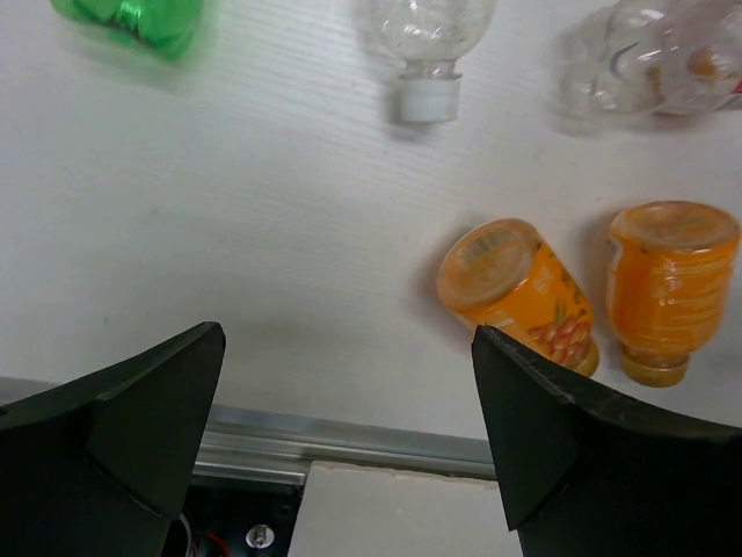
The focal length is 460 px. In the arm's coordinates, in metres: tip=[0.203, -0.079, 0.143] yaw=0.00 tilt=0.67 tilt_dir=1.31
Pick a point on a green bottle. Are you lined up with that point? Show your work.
Green bottle: at (164, 23)
Where the gripper would land if it went straight down: (311, 258)
Gap right in the image ≈ -0.064 m
Gap up in the image ≈ 0.114 m
Image right, in the arm's axes = (cos(yaw), sin(yaw)) = (cos(0.00), sin(0.00)) = (1.000, 0.000)
Image up, in the arm's axes = (-sin(yaw), cos(yaw)) = (0.000, 1.000)
Move = gap right · image right + gap up · image up = -0.064 · (1.000, 0.000) + 0.114 · (0.000, 1.000) = (-0.064, 0.114) m
New position = tip + move = (0.203, -0.079) + (-0.064, 0.114) = (0.139, 0.035) m
Length of the move = √((-0.064)² + 0.114²) = 0.131 m
Lined up (within 0.02 m)? 0.131 ≥ 0.02, so no
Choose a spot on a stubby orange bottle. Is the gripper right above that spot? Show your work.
Stubby orange bottle: at (674, 248)
Where the gripper would land if it went straight down: (311, 258)
Gap right in the image ≈ 0.193 m
Gap up in the image ≈ 0.011 m
Image right, in the arm's axes = (cos(yaw), sin(yaw)) = (cos(0.00), sin(0.00)) = (1.000, 0.000)
Image up, in the arm's axes = (-sin(yaw), cos(yaw)) = (0.000, 1.000)
Move = gap right · image right + gap up · image up = 0.193 · (1.000, 0.000) + 0.011 · (0.000, 1.000) = (0.193, 0.011) m
New position = tip + move = (0.203, -0.079) + (0.193, 0.011) = (0.396, -0.068) m
Length of the move = √(0.193² + 0.011²) = 0.193 m
Lined up (within 0.02 m)? 0.193 ≥ 0.02, so no
